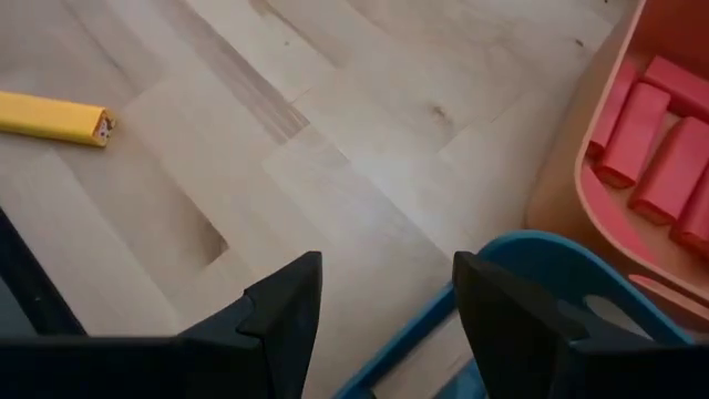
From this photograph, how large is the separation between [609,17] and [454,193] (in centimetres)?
20.3

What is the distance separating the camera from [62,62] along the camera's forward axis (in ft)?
0.848

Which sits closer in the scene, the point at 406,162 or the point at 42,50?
the point at 406,162

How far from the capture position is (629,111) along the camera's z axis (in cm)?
24.1

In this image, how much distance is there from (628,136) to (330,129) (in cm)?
19.8

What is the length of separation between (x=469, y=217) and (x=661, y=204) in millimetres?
117

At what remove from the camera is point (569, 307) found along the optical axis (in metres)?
0.070

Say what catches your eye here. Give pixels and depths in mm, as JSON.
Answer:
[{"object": "teal tray", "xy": [562, 266], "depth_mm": 151}]

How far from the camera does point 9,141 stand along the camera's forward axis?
238 millimetres

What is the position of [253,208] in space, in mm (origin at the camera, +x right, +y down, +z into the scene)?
(-65, 4, 227)

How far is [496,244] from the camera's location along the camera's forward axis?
0.479 ft

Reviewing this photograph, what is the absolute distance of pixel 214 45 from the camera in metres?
0.266

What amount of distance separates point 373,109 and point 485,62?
9.4 cm

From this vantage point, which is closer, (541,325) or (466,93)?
(541,325)

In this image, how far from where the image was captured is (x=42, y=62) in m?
0.258

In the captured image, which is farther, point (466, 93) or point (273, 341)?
point (466, 93)

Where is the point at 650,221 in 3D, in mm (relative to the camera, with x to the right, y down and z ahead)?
(187, 12, 226)

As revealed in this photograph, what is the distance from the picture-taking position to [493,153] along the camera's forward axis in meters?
0.243
